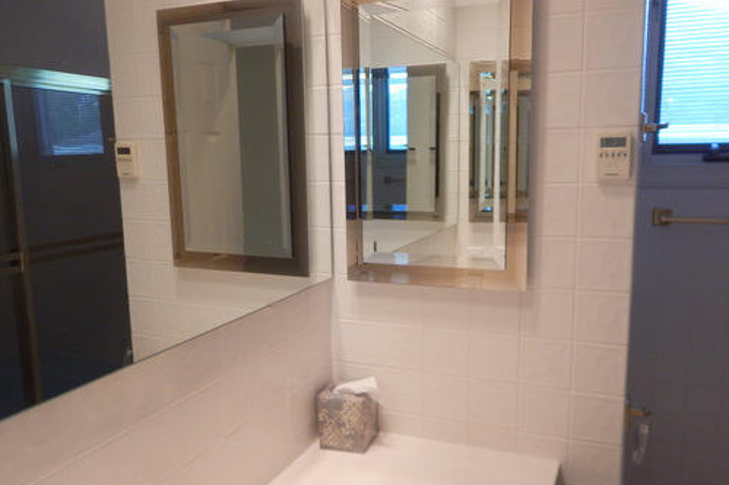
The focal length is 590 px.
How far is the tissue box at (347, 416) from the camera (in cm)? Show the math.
Opposite edges: (346, 390), (346, 452)
Physical span ~ 14.5 cm
Apparent span = 452 - 390 = 62 px
Depth = focal length * physical span / apparent span = 590 * 14.5 / 62 = 138.0 cm
